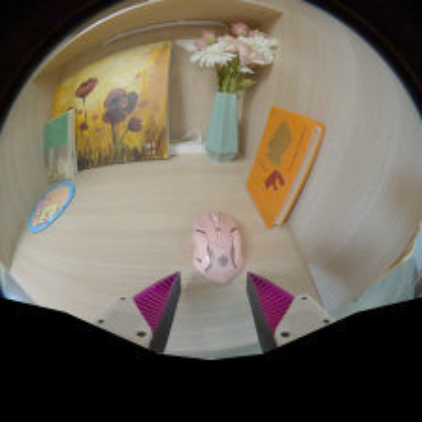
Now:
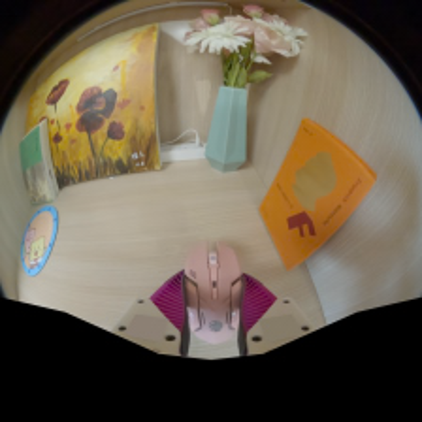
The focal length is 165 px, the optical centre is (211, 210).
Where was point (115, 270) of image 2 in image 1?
[120, 219]
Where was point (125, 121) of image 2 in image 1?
[143, 117]
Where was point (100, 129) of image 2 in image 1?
[122, 122]
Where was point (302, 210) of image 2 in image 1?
[273, 169]
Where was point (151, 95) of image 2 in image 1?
[164, 98]
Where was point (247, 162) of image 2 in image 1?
[240, 155]
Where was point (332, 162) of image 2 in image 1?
[288, 126]
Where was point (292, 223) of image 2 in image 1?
[268, 183]
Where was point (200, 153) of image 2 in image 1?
[202, 148]
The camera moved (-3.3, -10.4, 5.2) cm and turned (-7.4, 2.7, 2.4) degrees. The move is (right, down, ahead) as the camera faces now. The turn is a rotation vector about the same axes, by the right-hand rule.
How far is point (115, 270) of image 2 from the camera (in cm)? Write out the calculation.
Match in image 1: (120, 219)
Lens distortion: too large to triangulate
Depth by eye ≈ 21.3 cm
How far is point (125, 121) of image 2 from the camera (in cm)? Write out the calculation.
Match in image 1: (143, 117)
Lens distortion: too large to triangulate
Depth by eye ≈ 27.8 cm
